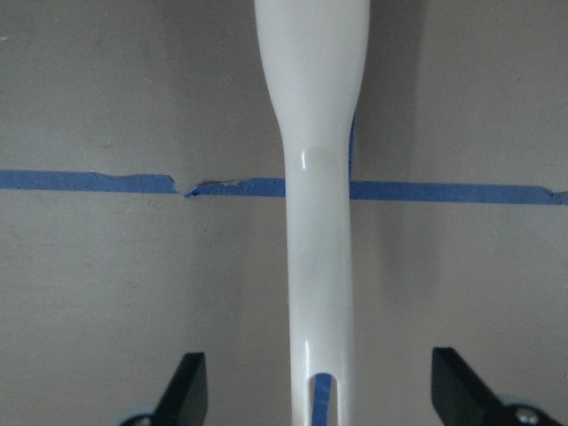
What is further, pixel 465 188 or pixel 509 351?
pixel 509 351

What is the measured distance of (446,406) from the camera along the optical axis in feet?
0.442

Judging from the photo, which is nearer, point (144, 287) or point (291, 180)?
point (291, 180)

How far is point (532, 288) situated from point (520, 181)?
0.064m

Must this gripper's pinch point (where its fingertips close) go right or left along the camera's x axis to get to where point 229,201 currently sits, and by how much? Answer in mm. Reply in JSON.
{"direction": "left", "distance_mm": 41}

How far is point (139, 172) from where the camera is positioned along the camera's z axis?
205 mm

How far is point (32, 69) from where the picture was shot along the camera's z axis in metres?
0.188

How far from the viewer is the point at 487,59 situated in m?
0.184

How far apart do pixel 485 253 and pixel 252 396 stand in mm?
162

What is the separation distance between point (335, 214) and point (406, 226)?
0.269 feet

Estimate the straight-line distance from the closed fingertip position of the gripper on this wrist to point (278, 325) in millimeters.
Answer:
78

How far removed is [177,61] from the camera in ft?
0.611

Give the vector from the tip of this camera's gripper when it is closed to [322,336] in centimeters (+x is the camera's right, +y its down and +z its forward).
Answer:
(0.1, -1.4, -1.5)

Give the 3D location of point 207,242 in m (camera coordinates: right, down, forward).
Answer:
(-0.041, 0.015, 0.218)

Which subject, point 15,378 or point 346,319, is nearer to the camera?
point 346,319

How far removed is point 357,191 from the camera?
0.677 feet

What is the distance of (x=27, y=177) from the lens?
0.206 m

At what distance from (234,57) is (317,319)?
0.392 feet

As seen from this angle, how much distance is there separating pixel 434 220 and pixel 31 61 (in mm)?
207

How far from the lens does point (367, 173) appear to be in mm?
203

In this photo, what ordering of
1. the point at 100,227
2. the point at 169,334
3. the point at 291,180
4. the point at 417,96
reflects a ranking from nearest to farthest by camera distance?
the point at 291,180, the point at 417,96, the point at 100,227, the point at 169,334

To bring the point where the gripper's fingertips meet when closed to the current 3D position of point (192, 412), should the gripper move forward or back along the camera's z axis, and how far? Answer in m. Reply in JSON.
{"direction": "back", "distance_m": 0.036}

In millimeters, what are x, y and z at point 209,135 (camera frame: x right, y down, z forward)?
(-36, -38, 198)

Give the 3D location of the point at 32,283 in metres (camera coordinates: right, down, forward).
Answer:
(-0.140, 0.038, 0.228)

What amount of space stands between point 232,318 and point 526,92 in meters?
0.188

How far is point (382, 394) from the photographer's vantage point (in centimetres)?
25.4

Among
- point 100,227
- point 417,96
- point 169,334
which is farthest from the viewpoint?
point 169,334
